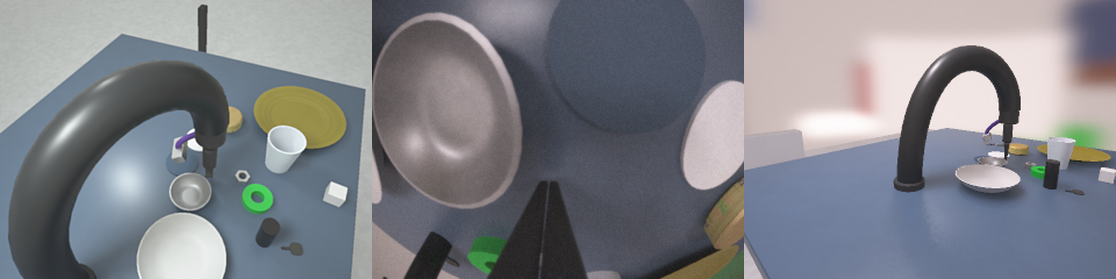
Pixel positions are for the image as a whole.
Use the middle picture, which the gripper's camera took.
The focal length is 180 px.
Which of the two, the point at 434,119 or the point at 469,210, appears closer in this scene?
the point at 434,119

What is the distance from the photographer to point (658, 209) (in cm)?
11.8

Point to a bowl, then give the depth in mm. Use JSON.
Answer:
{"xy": [447, 111], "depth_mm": 89}

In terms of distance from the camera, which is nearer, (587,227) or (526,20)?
(526,20)

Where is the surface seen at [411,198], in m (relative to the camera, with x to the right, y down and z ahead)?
(-0.159, 0.063, 0.136)

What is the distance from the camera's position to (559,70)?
78 mm

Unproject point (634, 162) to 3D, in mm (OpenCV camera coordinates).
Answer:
(47, 15, 101)

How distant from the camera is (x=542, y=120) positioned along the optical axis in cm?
9.3

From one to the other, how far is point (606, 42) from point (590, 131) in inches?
1.86

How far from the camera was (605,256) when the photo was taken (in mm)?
150

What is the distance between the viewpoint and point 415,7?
6.4 centimetres

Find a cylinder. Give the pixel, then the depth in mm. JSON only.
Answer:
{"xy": [429, 258], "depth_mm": 128}

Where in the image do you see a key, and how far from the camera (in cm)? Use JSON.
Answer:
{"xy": [452, 262], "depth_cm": 19.0}

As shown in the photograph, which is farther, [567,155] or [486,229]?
[486,229]

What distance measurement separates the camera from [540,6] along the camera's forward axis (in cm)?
6.8

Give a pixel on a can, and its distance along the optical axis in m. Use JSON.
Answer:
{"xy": [736, 211], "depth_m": 0.086}

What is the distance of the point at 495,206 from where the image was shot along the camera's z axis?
0.406 feet

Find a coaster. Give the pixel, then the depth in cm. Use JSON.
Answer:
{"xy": [718, 135], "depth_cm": 8.5}

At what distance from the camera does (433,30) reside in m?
0.054

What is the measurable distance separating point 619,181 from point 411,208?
0.223m

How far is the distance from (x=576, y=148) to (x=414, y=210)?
7.90 inches

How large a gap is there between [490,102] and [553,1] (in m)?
0.061
